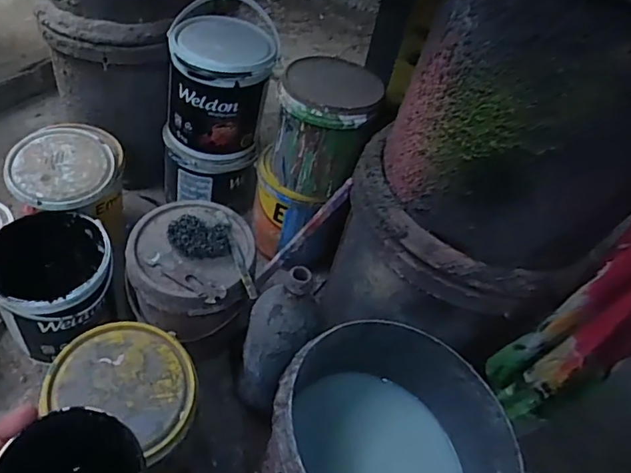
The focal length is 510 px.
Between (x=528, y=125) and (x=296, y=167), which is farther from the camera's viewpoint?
(x=296, y=167)

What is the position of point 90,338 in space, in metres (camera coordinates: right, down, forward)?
(-0.286, 0.129, 0.620)

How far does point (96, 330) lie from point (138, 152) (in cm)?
53.5

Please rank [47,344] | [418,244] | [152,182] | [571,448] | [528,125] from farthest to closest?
1. [152,182]
2. [571,448]
3. [47,344]
4. [418,244]
5. [528,125]

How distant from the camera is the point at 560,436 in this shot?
0.89 meters

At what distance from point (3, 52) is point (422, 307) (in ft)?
4.30

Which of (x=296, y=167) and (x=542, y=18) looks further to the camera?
(x=296, y=167)

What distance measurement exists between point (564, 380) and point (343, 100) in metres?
0.45

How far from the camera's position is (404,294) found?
26.69 inches

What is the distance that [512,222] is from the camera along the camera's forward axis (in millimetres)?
543

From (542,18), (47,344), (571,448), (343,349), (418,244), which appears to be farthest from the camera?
(571,448)

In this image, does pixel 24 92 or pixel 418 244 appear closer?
pixel 418 244

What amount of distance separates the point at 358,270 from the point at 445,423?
22.4 centimetres

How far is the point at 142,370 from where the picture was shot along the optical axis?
607 millimetres

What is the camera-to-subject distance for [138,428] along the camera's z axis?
22.26 inches

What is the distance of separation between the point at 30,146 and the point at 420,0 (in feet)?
2.15

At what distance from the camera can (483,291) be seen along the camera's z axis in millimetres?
612

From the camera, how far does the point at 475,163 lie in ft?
1.72

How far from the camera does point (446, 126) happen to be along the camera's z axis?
0.53m

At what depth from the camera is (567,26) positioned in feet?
1.34

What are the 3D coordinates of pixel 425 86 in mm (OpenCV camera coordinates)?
(109, -154, 540)

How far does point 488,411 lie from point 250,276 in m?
0.34

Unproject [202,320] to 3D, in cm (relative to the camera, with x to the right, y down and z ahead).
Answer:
(-17.0, 12.5, 75.1)
